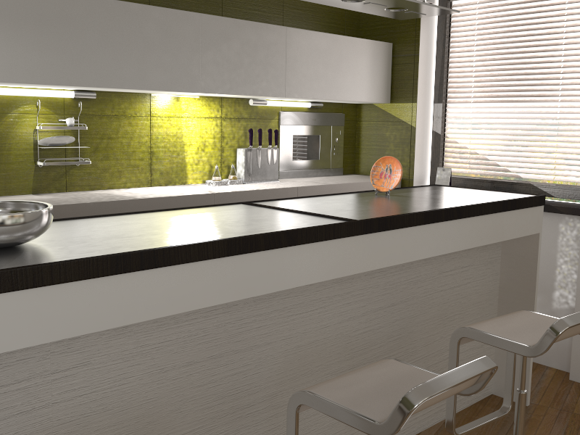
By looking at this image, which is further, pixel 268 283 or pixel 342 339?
pixel 342 339

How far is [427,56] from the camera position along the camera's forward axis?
459cm

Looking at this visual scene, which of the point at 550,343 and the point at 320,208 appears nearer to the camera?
the point at 550,343

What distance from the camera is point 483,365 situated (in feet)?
5.68

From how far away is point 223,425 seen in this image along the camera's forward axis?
2259mm

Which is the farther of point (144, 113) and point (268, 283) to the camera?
point (144, 113)

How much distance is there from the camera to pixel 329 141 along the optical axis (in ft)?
15.7

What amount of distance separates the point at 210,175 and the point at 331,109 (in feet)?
3.93

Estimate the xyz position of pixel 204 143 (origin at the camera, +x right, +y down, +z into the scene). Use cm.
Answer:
(-53, -47, 402)

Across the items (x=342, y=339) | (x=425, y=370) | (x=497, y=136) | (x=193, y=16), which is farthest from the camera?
(x=497, y=136)

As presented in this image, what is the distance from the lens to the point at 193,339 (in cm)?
212

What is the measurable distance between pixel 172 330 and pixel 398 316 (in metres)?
1.21

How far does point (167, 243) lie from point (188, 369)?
1.67 feet

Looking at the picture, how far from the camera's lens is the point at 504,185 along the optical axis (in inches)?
170

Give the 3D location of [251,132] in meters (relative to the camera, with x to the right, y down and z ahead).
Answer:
(-0.24, -0.54, 4.07)

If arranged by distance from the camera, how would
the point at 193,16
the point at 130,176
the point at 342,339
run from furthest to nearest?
the point at 130,176
the point at 193,16
the point at 342,339

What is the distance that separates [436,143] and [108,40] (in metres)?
2.50

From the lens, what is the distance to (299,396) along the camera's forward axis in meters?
1.81

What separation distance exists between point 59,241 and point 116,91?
6.25 feet

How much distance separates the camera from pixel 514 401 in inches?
139

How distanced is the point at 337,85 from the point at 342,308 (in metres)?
2.10

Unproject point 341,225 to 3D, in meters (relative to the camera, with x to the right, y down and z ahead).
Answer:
(0.18, 0.03, 2.24)

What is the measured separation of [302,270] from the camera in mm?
2144
